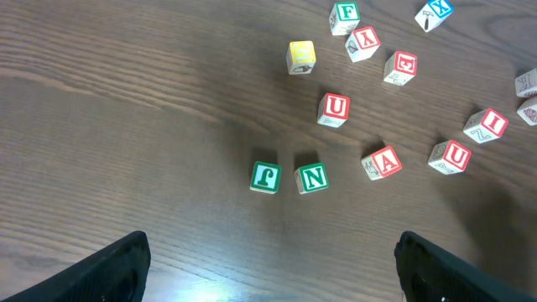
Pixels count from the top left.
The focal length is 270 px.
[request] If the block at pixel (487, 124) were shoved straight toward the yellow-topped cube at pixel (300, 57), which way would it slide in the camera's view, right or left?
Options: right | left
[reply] left
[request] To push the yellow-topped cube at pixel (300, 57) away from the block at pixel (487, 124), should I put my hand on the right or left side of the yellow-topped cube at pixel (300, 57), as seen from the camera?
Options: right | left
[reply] right
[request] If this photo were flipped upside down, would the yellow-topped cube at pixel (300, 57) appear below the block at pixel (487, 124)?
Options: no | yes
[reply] yes
